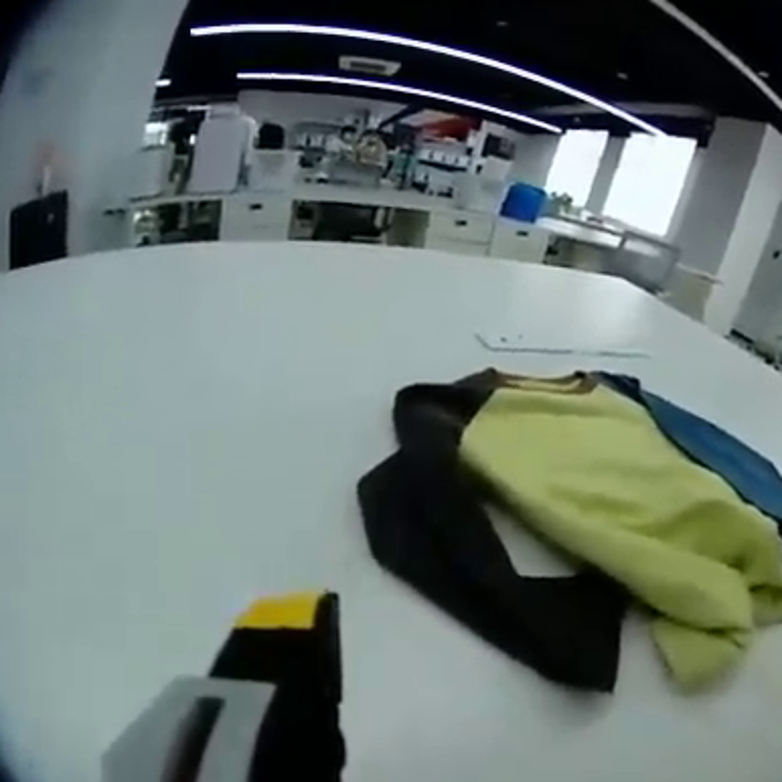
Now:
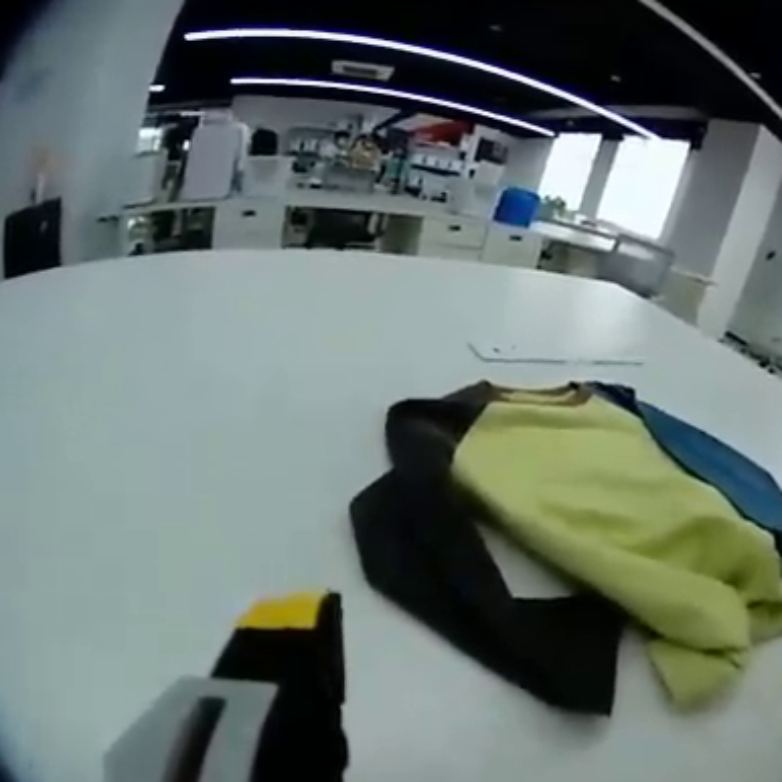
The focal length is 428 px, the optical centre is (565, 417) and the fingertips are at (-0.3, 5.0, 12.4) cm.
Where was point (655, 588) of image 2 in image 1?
[659, 569]
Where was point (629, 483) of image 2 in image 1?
[634, 470]
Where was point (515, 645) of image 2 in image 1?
[525, 620]
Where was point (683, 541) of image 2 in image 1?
[687, 524]
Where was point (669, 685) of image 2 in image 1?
[672, 666]
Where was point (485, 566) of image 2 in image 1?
[492, 546]
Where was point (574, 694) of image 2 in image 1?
[578, 672]
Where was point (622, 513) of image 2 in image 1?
[628, 498]
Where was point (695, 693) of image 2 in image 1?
[698, 674]
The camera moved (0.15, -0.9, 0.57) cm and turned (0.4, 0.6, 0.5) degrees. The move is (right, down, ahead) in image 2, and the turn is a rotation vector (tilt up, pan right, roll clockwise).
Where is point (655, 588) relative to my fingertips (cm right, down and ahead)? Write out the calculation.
Match in image 1: (659, 569)
Lens distortion: too large to triangulate
Estimated depth ~ 23.2 cm
Right of the camera ~ 5.3 cm
Down from the camera ~ 10.0 cm
From the fingertips = (right, down, depth) - fingertips = (5.3, 10.0, 23.2) - (-0.3, 5.0, 12.4) = (5.6, 5.0, 10.8) cm
Between the fingers? no
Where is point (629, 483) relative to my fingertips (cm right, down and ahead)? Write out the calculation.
Match in image 1: (634, 470)
Lens distortion: small
With the camera's turn undone = (634, 470) rotated by (-0.4, -0.6, -0.5) degrees = (630, 472)
Parallax in y = 472 - 483 = -11 px
Pixels from centre = 472 - 417 = 55 px
Depth = (focal length * move down - pixels from centre * move ahead) / parallax = (428 * (-0.9) - 55 * 0.57) / (-11) = (-385.2 - 31.35) / (-11) = -416.55 / (-11) = 37.9 cm
Right of the camera = (x - centre x) * depth / focal length = (629 - 565) * 37.9 / 428 = 5.7 cm
Down from the camera = (y - centre y) * depth / focal length = (483 - 417) * 37.9 / 428 = 5.8 cm
From the fingertips = (right, down, depth) - fingertips = (5.7, 5.8, 37.9) - (-0.3, 5.0, 12.4) = (6.0, 0.8, 25.5) cm
Between the fingers? no
